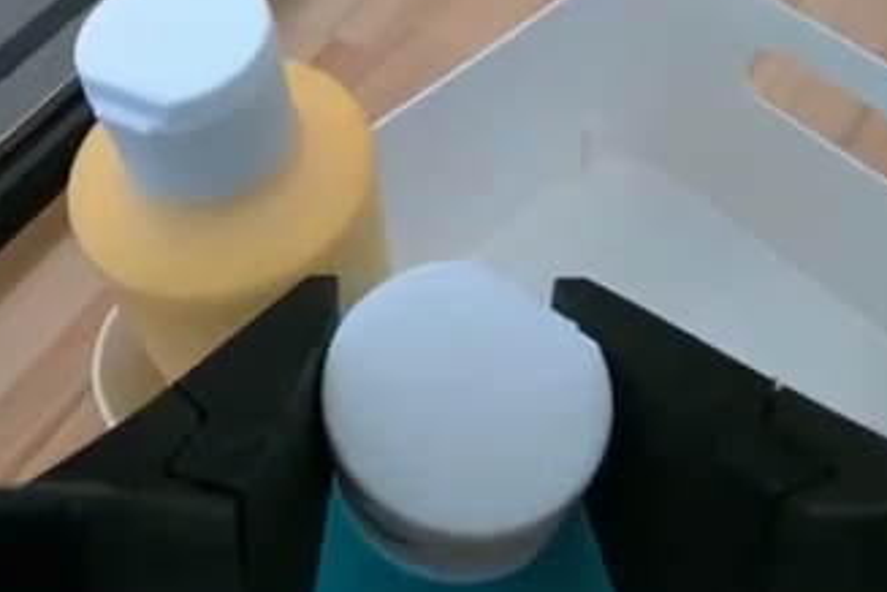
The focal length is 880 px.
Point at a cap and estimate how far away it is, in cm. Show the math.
Pixel: (462, 376)
Opposite edges: (331, 343), (574, 501)
Size in the image = sqrt((574 - 331)^2 + (501 - 343)^2) = 290 px
True size ≈ 2.6 cm
Distance = focal length * true size / size in the image = 880 * 2.6 / 290 = 7.9 cm
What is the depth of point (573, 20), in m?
0.264
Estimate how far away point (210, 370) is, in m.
0.079
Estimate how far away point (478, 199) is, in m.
0.280
